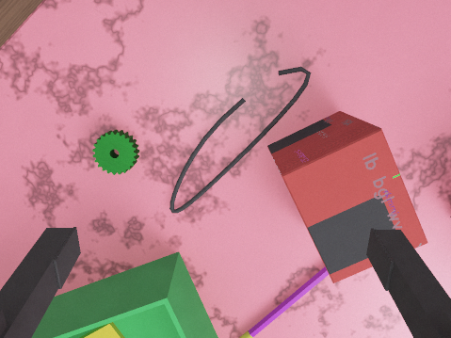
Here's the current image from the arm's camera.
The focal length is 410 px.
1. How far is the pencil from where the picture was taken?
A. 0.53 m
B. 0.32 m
B. 0.32 m
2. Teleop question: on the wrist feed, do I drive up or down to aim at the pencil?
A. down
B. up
A. down
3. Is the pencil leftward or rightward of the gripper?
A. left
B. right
B. right
